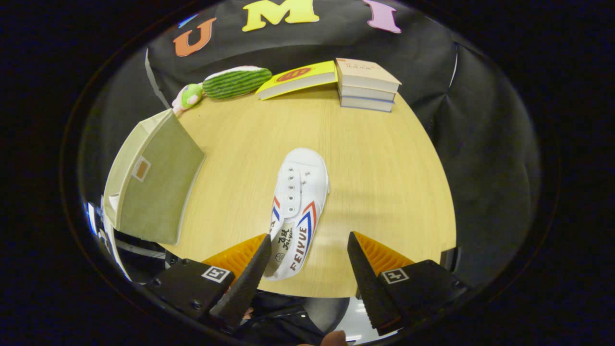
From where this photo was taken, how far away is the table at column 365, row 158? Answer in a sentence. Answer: From the viewpoint of this photo, the table at column 365, row 158 is 31.2 cm away.
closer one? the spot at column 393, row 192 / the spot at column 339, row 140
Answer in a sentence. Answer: Comparing the spot at column 393, row 192 and the spot at column 339, row 140, the smaller distance from the camera belongs to the spot at column 393, row 192.
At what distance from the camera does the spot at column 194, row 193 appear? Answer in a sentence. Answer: In camera coordinates, the spot at column 194, row 193 has a depth of 27.3 cm.
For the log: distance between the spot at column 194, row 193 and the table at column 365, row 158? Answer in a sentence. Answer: The real-world distance between the spot at column 194, row 193 and the table at column 365, row 158 is approximately 38.9 cm.
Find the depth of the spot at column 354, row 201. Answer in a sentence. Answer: Seen from the camera, the spot at column 354, row 201 lies at a depth of 26.3 cm.
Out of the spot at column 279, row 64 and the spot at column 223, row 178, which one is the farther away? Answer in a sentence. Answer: Comparing how far the spot at column 279, row 64 and the spot at column 223, row 178 are from the camera, the farther is the spot at column 279, row 64.
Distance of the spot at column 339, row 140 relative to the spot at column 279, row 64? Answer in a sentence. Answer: Measured in 3D, the distance from the spot at column 279, row 64 to the spot at column 339, row 140 is 57.9 cm.
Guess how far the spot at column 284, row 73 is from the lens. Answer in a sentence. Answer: The spot at column 284, row 73 is at a depth of 46.6 cm.
